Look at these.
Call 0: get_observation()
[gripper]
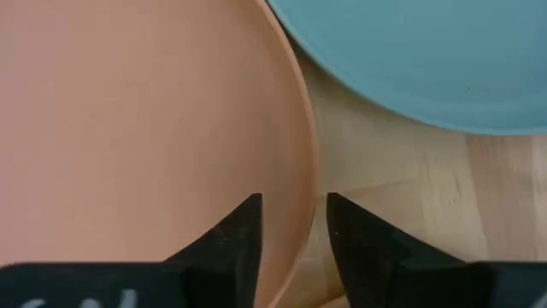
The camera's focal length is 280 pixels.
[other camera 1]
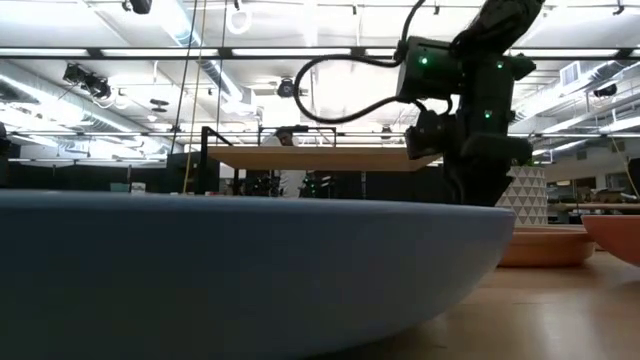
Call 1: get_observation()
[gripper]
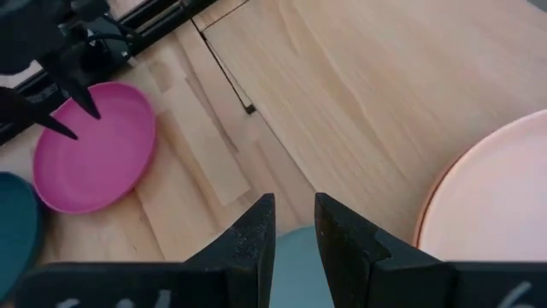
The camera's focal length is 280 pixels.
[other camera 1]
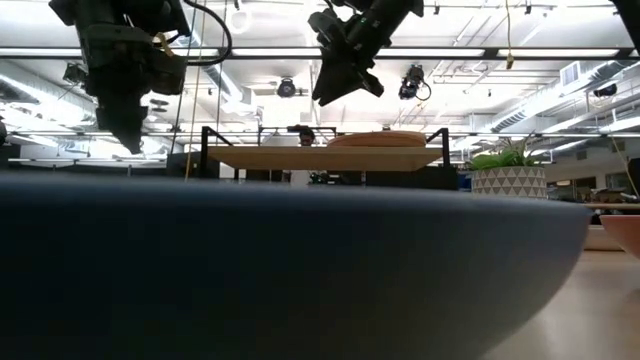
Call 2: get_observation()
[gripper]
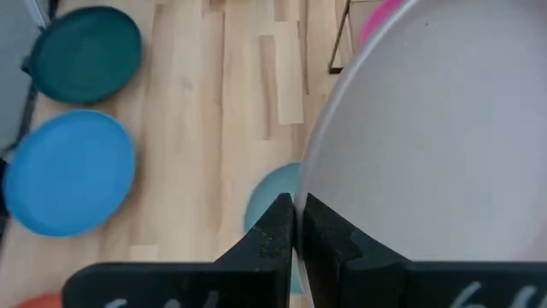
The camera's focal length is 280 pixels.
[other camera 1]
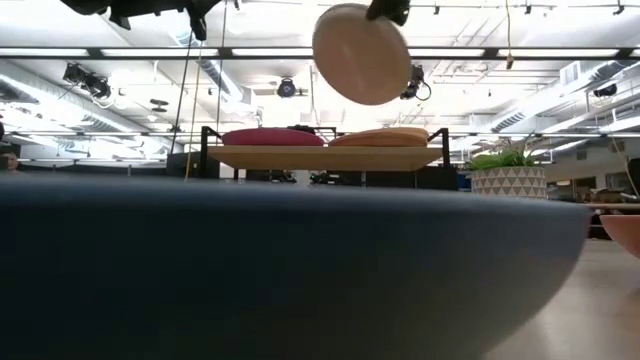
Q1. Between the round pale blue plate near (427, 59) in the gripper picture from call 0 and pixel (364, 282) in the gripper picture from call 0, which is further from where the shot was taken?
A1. The round pale blue plate near (427, 59) in the gripper picture from call 0

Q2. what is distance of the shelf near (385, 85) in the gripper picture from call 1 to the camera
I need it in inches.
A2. Around 7.7 inches

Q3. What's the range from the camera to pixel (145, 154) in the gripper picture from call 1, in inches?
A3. Around 15.5 inches

